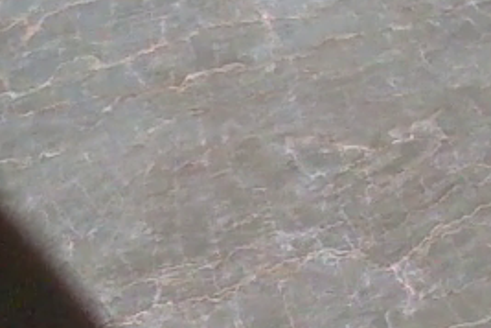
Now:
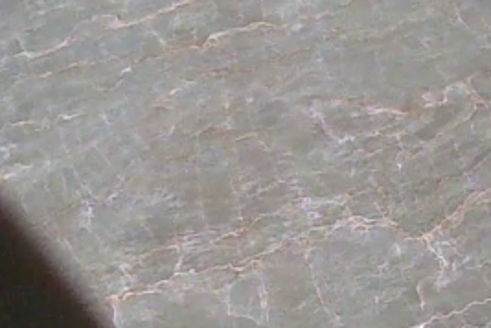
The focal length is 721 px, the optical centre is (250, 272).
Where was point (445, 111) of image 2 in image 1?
[411, 147]
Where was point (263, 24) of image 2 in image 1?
[238, 65]
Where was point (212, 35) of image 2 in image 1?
[189, 76]
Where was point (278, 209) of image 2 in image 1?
[252, 242]
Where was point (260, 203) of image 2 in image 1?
[235, 236]
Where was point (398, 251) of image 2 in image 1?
[367, 281]
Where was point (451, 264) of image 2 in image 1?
[418, 293]
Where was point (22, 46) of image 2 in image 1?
[7, 87]
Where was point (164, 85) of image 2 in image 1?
[143, 124]
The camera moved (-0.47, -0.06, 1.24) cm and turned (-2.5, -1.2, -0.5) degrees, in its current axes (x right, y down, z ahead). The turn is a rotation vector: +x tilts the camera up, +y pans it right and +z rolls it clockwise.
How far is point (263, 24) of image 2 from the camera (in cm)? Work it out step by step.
In image 1: (238, 65)
Lens distortion: small
With the camera's turn undone = (238, 65) rotated by (2.5, 1.2, 0.5) degrees = (255, 30)
Shift in x = 255 - 263 = -8 px, too small to triangulate
Depth by eye ≈ 40.7 cm
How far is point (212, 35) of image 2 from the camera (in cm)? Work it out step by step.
In image 1: (189, 76)
Lens distortion: small
With the camera's turn undone = (189, 76) rotated by (2.5, 1.2, 0.5) degrees = (205, 42)
Shift in x = 205 - 212 = -7 px, too small to triangulate
Depth by eye ≈ 41.1 cm
